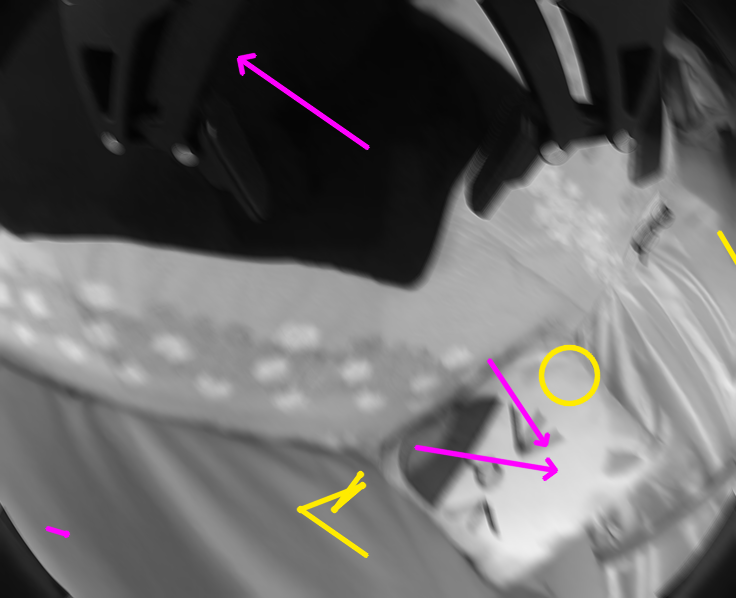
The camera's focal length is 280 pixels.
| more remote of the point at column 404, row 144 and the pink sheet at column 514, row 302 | the pink sheet at column 514, row 302 |
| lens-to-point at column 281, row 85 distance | 11.5 centimeters |
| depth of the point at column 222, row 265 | 18.7 centimeters |
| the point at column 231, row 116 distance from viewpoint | 7.3 centimeters |
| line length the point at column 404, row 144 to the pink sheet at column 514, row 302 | 22.6 centimeters |
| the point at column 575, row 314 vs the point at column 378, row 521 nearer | the point at column 378, row 521 |
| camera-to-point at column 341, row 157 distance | 14.9 centimeters |
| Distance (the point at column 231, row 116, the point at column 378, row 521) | 43.2 centimeters |
